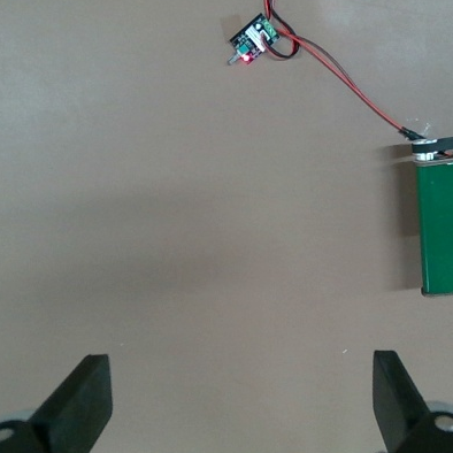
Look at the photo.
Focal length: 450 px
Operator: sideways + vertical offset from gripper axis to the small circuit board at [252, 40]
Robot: Move 1.4 cm to the left and 20.8 cm up.
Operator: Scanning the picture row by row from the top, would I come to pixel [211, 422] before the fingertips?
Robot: No.
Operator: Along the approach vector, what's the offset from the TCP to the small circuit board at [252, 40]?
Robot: 36.5 cm along the approach axis.
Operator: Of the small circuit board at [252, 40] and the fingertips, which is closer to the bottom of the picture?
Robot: The fingertips are nearer the bottom of the picture than the small circuit board at [252, 40].
